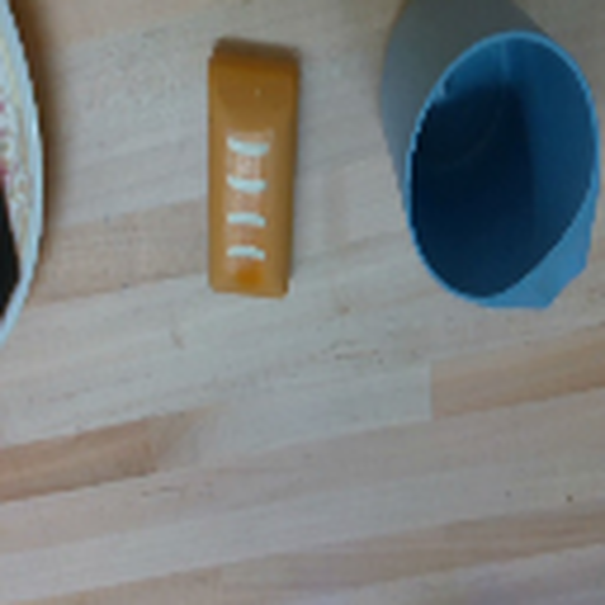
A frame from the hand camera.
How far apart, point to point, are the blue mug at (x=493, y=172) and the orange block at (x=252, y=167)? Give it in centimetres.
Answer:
approx. 12.2 centimetres
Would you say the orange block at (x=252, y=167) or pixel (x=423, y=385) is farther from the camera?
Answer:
pixel (x=423, y=385)
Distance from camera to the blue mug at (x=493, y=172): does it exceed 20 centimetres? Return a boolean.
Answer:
true
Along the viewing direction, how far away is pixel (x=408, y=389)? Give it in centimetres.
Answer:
approx. 36.7 centimetres
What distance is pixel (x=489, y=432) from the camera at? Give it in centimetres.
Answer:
approx. 37.7 centimetres
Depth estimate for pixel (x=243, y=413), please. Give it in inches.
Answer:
approx. 14.6 inches
